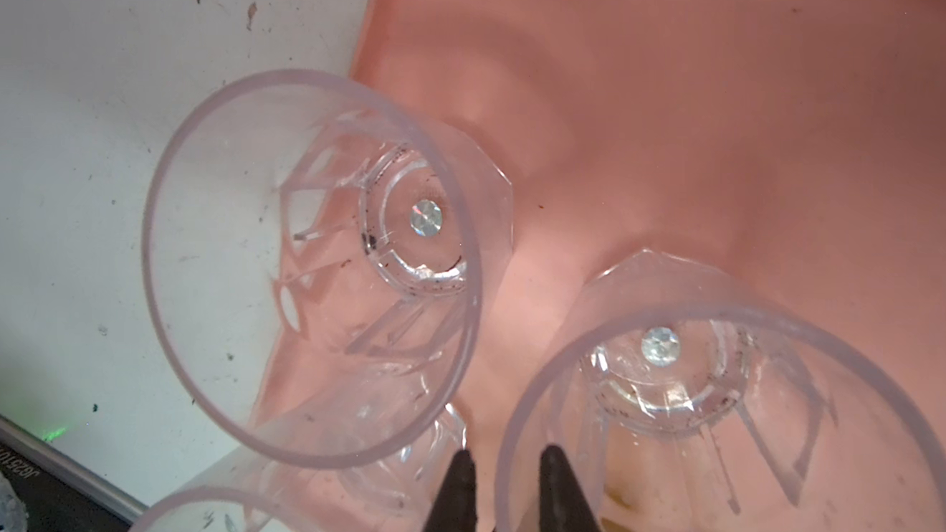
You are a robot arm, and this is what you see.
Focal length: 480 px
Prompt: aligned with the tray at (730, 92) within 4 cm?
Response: Nope.

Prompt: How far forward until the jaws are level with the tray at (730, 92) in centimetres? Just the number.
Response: 10.4

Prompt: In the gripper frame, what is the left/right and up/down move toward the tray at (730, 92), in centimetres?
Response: 7.8 right, 4.5 up

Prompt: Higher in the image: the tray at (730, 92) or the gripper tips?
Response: The tray at (730, 92).

